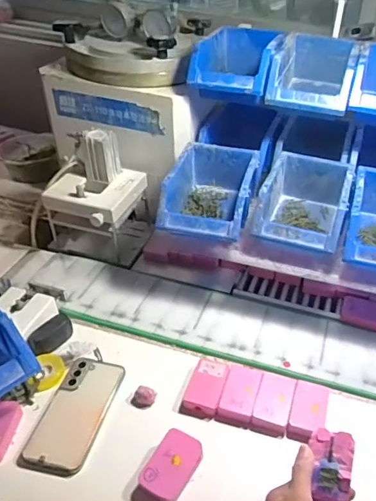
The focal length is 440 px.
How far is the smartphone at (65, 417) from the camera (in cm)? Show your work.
Edge pixels: (100, 361), (44, 472)
True span parallel to the image plane ≈ 15.3 cm
Apparent span = √((100 - 44)² + (472 - 361)²) = 124 px
Depth = focal length × true span / apparent span = 440 × 15.3 / 124 = 54.3 cm
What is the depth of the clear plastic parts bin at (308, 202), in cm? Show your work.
Edge pixels: (314, 157), (291, 246)
True span parallel to the image plane ≈ 13.7 cm
Apparent span = √((314 - 291)² + (246 - 157)²) = 92 px
Depth = focal length × true span / apparent span = 440 × 13.7 / 92 = 65.5 cm
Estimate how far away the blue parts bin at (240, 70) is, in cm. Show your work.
Edge pixels: (187, 84), (283, 35)
True span parallel to the image plane ≈ 17.9 cm
Apparent span = √((283 - 187)² + (84 - 35)²) = 108 px
Depth = focal length × true span / apparent span = 440 × 17.9 / 108 = 72.9 cm
